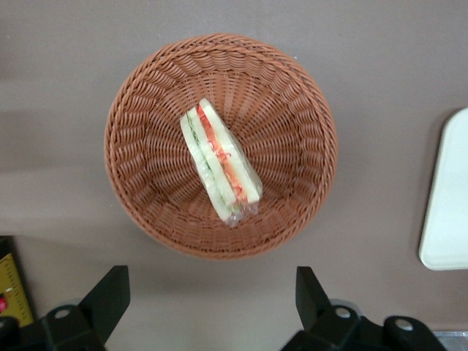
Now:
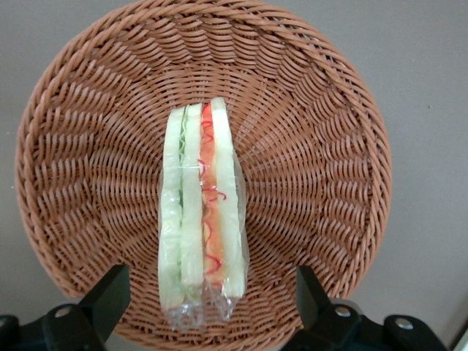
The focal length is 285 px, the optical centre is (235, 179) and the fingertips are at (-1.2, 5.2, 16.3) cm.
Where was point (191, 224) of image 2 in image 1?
[219, 176]
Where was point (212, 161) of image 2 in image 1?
[215, 138]
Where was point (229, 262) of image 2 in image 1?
[245, 185]
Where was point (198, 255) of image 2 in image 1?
[229, 189]
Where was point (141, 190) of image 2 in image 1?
[180, 160]
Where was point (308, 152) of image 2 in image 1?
[272, 104]
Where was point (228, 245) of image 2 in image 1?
[241, 177]
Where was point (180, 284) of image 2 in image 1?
[226, 206]
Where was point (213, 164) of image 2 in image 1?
[216, 139]
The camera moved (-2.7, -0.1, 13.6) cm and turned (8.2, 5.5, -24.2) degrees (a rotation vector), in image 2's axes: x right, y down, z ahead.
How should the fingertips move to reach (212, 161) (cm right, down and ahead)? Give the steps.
Match in image 1: (215, 138)
Lens distortion: small, but the parallax is too slight for a reliable depth
Depth ≈ 19.2 cm
Right of the camera = (x − centre x) × depth ÷ focal length = (212 − 235) × 19.2 ÷ 285 = -1.5 cm
Down from the camera = (y − centre y) × depth ÷ focal length = (161 − 179) × 19.2 ÷ 285 = -1.2 cm
Offset = (right, down, depth) − fingertips = (-1.5, -1.2, 19.2) − (-1.2, 5.2, 16.3) = (-0.3, -6.4, 2.9) cm
If I closed now, would that point be between the fingertips? no
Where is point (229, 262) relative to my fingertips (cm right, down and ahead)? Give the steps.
Match in image 1: (245, 185)
Lens distortion: small
Corrected for the turn = (245, 185) rotated by (-8.2, -5.5, 24.2) degrees = (206, 223)
Shift in y = 223 − 262 = -39 px
Pixels from centre = 223 − 179 = 44 px
Depth = (focal length × move down − pixels from centre × move ahead) ÷ shift = (285 × (-0.1) − 44 × 13.6) ÷ (-39) = (-28.5 − 598.4) ÷ (-39) = -626.9 ÷ (-39) = 16.1 cm
Right of the camera = (x − centre x) × depth ÷ focal length = (229 − 235) × 16.1 ÷ 285 = -0.3 cm
Down from the camera = (y − centre y) × depth ÷ focal length = (262 − 179) × 16.1 ÷ 285 = 4.7 cm
Offset = (right, down, depth) − fingertips = (-0.3, 4.7, 16.1) − (-1.2, 5.2, 16.3) = (0.9, -0.5, -0.2) cm
If I closed now, would that point be between the fingertips? yes
